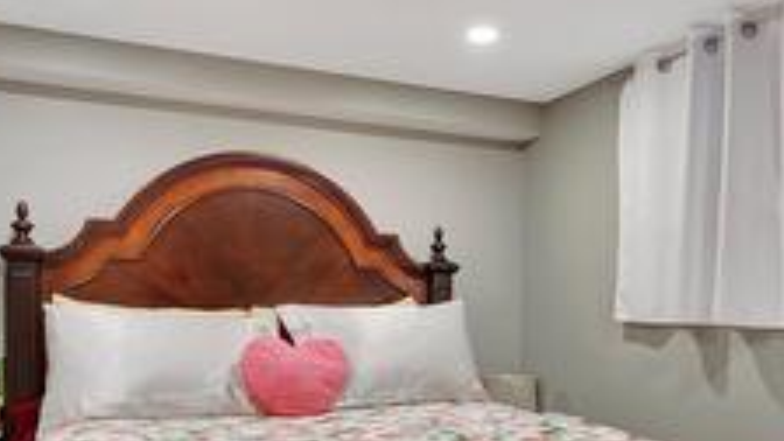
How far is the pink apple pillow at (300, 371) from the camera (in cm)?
272.3
